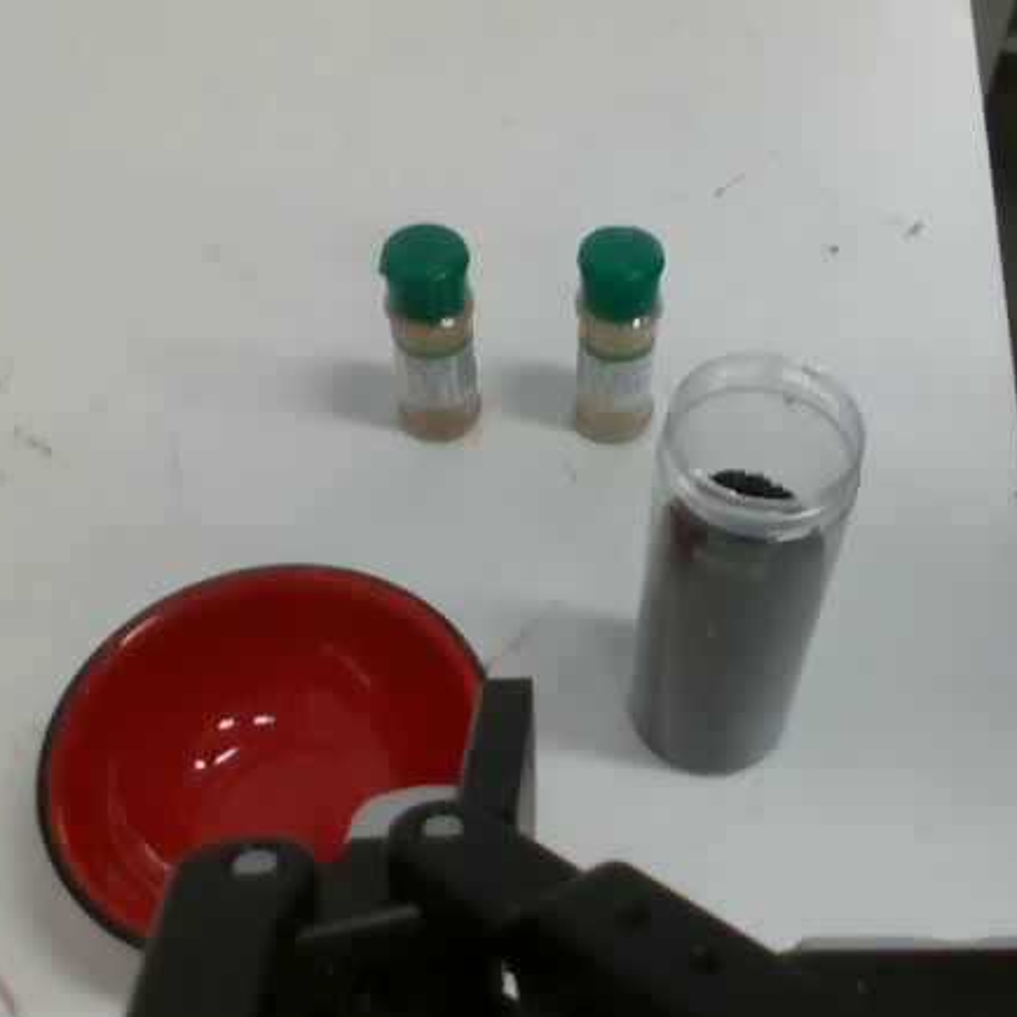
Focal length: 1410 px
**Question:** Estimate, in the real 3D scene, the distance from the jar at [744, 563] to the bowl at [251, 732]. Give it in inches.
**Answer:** 8.7 inches

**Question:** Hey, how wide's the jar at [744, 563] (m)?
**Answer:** 0.060 metres

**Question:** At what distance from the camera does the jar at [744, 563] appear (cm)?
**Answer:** 43.5 centimetres

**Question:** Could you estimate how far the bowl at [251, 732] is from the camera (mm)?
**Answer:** 545 millimetres

